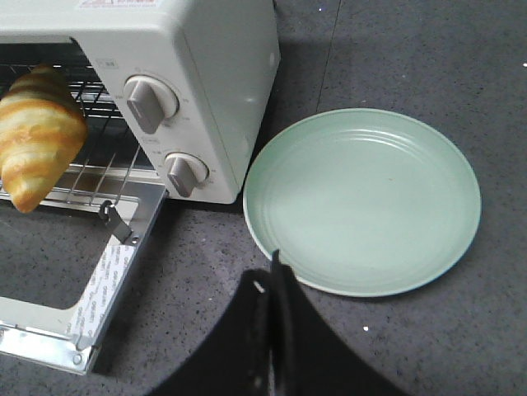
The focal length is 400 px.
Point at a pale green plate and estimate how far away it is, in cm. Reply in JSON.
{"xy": [365, 197], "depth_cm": 37.0}
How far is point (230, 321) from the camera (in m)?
0.08
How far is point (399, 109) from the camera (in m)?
0.44
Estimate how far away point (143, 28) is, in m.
0.22
